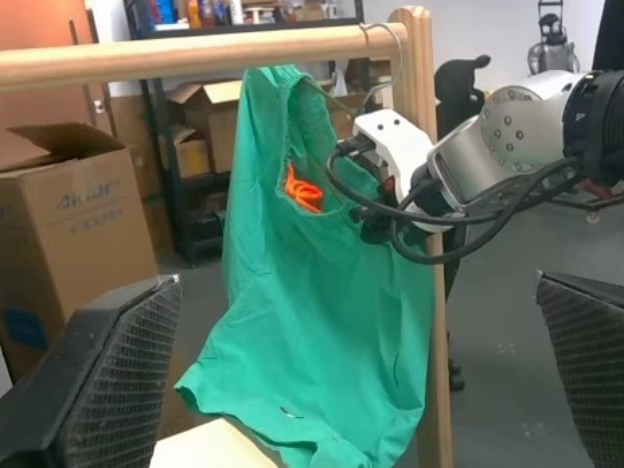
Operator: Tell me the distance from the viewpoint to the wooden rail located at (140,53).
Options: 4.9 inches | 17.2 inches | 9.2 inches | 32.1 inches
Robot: 17.2 inches
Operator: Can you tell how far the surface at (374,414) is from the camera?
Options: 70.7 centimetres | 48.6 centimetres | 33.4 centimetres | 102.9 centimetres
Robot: 48.6 centimetres
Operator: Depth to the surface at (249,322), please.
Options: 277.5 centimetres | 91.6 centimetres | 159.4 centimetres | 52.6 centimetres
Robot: 52.6 centimetres
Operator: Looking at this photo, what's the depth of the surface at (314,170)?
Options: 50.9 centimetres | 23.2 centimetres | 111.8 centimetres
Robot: 50.9 centimetres
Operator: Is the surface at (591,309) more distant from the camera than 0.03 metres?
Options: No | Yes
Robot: Yes
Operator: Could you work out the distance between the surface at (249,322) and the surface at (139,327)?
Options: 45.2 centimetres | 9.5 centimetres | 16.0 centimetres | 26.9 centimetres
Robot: 45.2 centimetres
